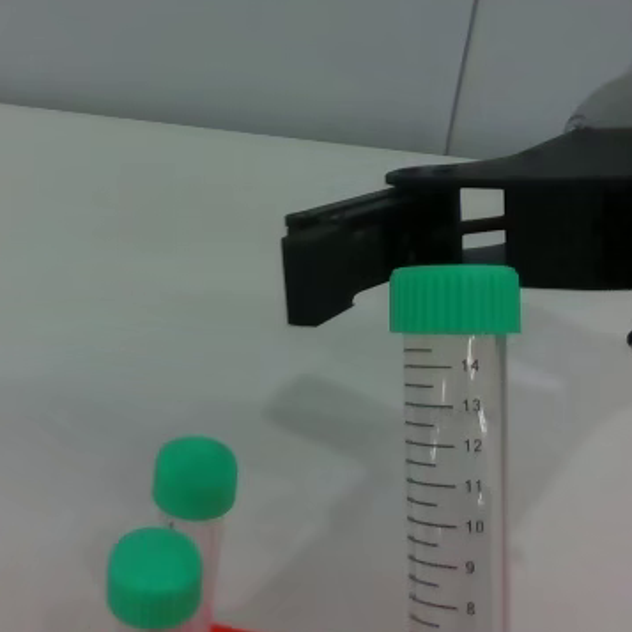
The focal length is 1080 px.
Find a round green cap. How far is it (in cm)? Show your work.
Location: (154, 562)
Edge pixels: (154, 528), (154, 629)
Span in pixels = 629 - 528 = 101 px
Physical span ~ 2.2 cm
Depth = focal length * physical span / span in pixels = 1080 * 2.2 / 101 = 23.5 cm
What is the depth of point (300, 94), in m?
0.800
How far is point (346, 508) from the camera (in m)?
0.441
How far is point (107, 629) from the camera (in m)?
0.374
